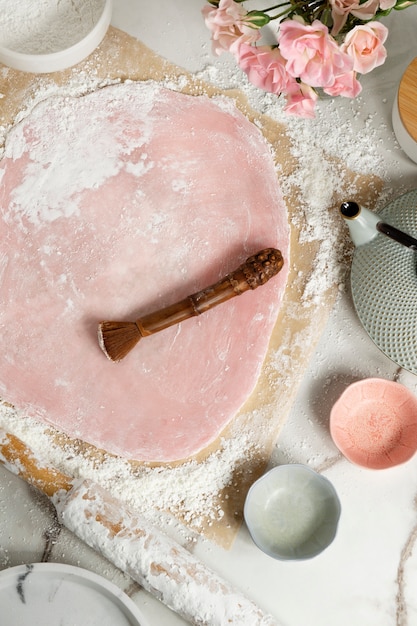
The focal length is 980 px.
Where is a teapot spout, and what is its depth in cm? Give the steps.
Position in the image: (359, 222)
Endpoints: (347, 202), (371, 240)
Size in the image = sqrt((371 - 347)**2 + (240 - 202)**2) = 45 px
Actual size ~ 3.8 cm
Distance from the camera = focal length * actual size / size in the image = 980 * 3.8 / 45 = 82.8 cm
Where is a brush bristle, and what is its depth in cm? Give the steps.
Position in the image: (118, 338)
Endpoints: (100, 346), (138, 330)
Size in the image = sqrt((138 - 100)**2 + (346 - 330)**2) = 41 px
Actual size ~ 3.7 cm
Distance from the camera = focal length * actual size / size in the image = 980 * 3.7 / 41 = 88.4 cm
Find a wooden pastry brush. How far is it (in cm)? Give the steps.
Position in the image: (190, 306)
Endpoints: (102, 348), (282, 258)
Size in the image = sqrt((282 - 102)**2 + (348 - 258)**2) = 201 px
Actual size ~ 17.7 cm
Distance from the camera = focal length * actual size / size in the image = 980 * 17.7 / 201 = 86.3 cm
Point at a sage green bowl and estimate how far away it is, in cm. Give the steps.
Position in the image: (292, 512)
Endpoints: (264, 474), (320, 552)
Size in the image = sqrt((320 - 264)**2 + (552 - 474)**2) = 96 px
Actual size ~ 8.4 cm
Distance from the camera = focal length * actual size / size in the image = 980 * 8.4 / 96 = 85.8 cm
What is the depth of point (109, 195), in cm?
90.4
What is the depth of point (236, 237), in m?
0.895
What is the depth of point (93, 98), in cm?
91.6
